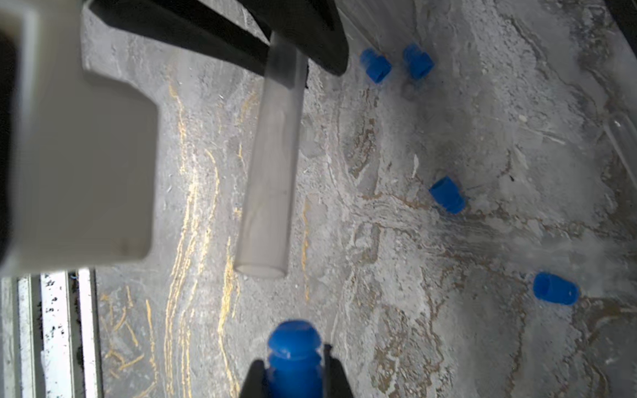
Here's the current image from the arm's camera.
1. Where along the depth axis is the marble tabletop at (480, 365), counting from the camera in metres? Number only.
0.244
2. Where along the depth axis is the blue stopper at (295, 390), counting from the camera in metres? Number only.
0.087
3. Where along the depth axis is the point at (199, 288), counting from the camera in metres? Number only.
0.261
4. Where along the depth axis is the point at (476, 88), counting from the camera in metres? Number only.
0.260
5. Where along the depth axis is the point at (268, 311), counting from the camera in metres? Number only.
0.256
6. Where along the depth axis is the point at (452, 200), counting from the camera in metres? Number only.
0.246
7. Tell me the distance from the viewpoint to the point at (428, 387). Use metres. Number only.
0.245
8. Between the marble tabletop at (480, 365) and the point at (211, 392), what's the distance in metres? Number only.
0.176
